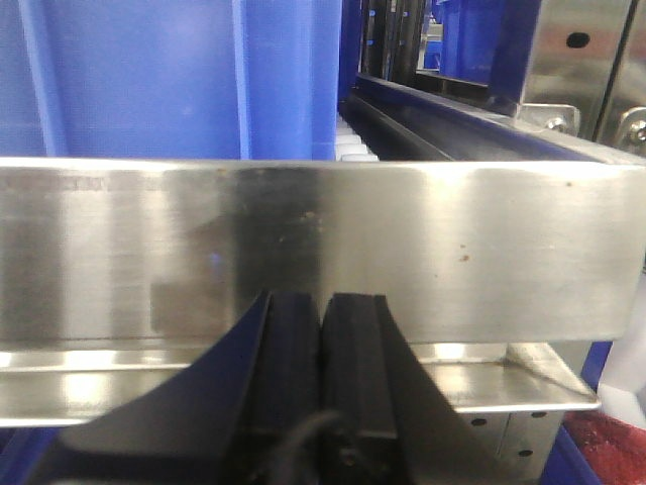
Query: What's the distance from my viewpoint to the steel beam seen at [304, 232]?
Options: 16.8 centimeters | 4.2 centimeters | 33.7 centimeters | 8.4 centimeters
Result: 16.8 centimeters
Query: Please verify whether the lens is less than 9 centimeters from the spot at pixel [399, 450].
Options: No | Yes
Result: Yes
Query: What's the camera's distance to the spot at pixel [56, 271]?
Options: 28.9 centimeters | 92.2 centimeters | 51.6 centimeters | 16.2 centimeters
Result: 16.2 centimeters
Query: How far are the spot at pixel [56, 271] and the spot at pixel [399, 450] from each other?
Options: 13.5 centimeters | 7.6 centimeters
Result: 13.5 centimeters
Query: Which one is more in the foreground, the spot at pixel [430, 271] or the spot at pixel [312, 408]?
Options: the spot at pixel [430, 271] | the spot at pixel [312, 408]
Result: the spot at pixel [312, 408]
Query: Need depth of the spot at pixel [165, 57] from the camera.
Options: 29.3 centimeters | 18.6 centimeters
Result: 18.6 centimeters
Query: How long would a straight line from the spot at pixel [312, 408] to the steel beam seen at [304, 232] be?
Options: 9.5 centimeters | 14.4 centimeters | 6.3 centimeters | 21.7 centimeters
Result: 9.5 centimeters
